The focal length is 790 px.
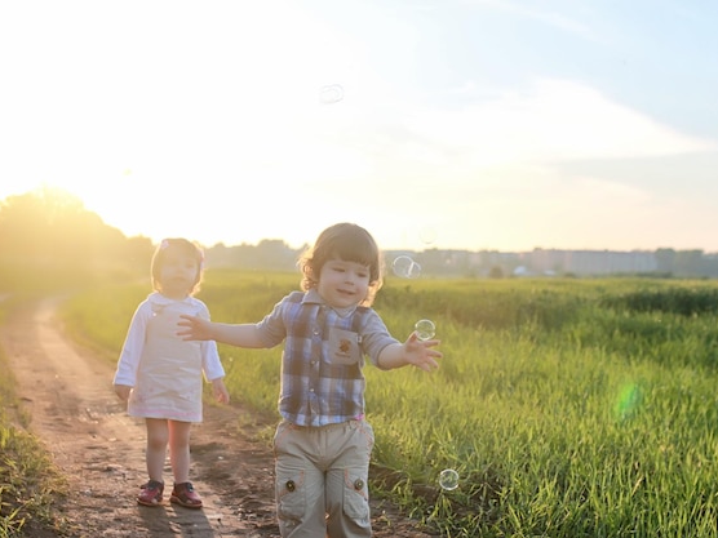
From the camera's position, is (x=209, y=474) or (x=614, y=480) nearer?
(x=614, y=480)

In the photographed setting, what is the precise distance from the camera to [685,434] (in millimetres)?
6399

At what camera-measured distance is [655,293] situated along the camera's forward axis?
22700 millimetres

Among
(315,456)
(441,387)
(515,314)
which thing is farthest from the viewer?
(515,314)

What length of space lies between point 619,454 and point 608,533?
143 cm

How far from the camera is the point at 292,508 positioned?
12.3 ft

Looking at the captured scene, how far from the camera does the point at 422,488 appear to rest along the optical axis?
5.27 m

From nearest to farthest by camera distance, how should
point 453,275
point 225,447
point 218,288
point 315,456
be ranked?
point 315,456
point 225,447
point 218,288
point 453,275

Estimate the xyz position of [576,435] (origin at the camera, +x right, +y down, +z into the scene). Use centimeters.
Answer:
(158, 121, 578)

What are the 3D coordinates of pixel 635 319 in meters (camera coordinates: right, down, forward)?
(5.68, 1.03, 16.30)

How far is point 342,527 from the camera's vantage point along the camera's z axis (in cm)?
381

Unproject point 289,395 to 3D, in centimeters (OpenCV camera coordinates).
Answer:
(-34, 62, 391)

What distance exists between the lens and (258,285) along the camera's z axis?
2616cm

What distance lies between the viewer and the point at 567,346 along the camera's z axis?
12.8m

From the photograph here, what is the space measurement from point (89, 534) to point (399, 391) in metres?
3.84

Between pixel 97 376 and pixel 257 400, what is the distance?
4.31 meters

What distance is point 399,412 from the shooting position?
7083mm

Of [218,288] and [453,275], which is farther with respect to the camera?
[453,275]

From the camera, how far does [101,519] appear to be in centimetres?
491

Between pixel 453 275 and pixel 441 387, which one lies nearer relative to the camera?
pixel 441 387

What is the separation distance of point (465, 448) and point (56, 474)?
2.99 metres

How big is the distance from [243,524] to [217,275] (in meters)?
37.9

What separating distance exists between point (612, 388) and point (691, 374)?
1.99 metres
